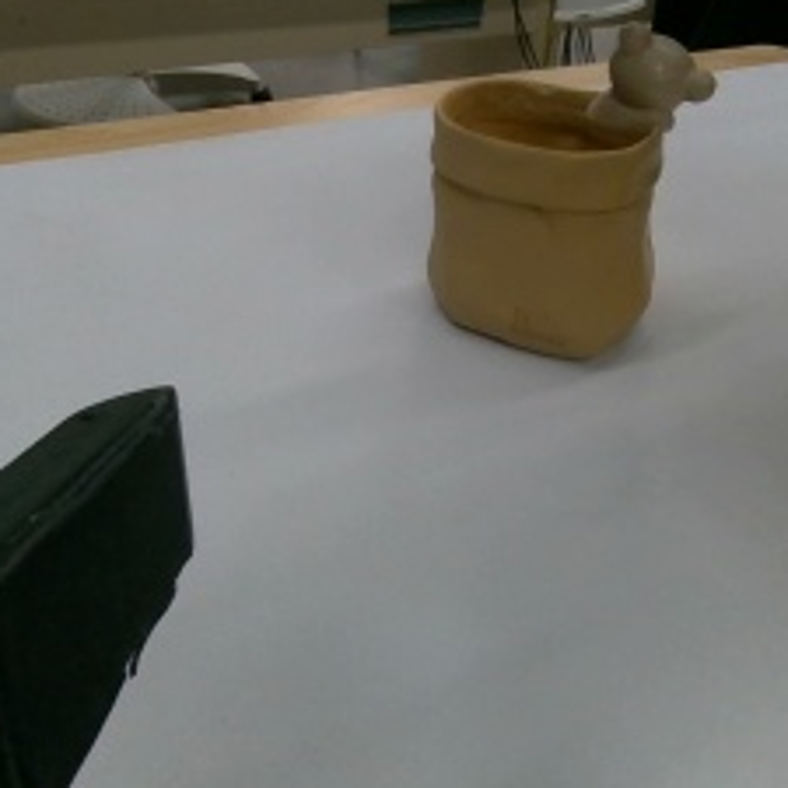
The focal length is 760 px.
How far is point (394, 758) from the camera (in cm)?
16.2
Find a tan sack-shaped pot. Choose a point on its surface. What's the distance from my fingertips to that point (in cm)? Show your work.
Where the fingertips would meet: at (514, 414), depth ≈ 11.2 cm
Tan sack-shaped pot: at (544, 215), depth ≈ 23.9 cm
Ahead = object depth - fingertip depth = 23.9 - 11.2 = 12.7 cm
Right of the fingertips ≈ 2.2 cm
Down from the fingertips ≈ -5.5 cm
Straight-line distance = √(ahead² + right² + down²) = √(12.7² + 2.2² + (-5.5)²) = 14.0 cm
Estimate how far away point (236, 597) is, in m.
0.191
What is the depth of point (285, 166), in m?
0.390
